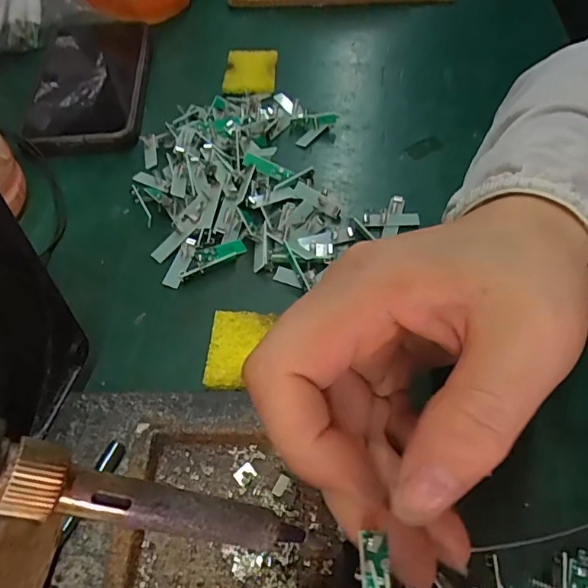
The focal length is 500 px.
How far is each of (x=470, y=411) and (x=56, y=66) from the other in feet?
1.57

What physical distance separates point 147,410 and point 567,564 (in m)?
0.17

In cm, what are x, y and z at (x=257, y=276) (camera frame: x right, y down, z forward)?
(-1.9, -0.9, 27.2)

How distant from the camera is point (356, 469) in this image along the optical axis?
12.4 cm

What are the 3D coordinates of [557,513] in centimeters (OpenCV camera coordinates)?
(10.3, 8.6, 19.2)

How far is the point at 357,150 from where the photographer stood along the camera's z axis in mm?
337

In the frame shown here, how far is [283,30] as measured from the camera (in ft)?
1.44

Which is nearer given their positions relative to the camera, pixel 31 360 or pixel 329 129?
pixel 31 360

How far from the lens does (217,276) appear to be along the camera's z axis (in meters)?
0.27

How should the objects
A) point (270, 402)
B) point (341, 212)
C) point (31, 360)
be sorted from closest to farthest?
1. point (270, 402)
2. point (31, 360)
3. point (341, 212)

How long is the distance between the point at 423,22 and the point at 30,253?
0.41m

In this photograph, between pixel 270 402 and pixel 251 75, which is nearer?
pixel 270 402

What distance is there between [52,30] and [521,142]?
0.40 m

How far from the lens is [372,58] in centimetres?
41.2

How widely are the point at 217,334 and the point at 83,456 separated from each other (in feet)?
0.25

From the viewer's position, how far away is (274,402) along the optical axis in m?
0.12

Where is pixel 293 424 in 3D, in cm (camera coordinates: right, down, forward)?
(0.0, 3.2, 12.2)

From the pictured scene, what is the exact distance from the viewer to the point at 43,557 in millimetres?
170

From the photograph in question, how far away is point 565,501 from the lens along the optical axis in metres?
0.20

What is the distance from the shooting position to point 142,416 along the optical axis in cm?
21.0

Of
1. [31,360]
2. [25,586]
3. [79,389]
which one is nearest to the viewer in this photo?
[25,586]

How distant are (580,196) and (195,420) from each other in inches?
6.54

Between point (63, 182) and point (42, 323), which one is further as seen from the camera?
point (63, 182)
